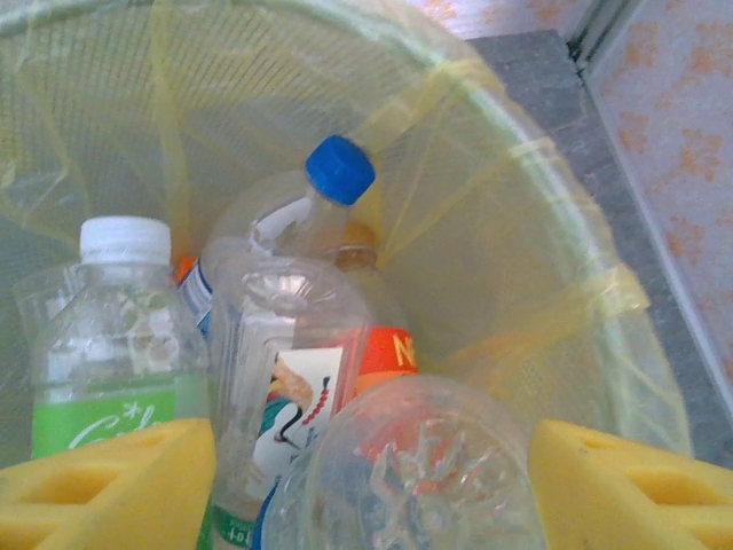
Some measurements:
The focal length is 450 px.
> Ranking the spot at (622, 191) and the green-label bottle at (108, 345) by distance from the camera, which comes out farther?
spot at (622, 191)
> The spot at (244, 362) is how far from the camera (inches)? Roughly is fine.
7
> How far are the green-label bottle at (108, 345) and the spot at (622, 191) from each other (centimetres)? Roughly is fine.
48
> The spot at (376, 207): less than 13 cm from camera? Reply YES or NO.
NO
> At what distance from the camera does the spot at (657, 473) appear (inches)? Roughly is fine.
3
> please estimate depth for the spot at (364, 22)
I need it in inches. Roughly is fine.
6
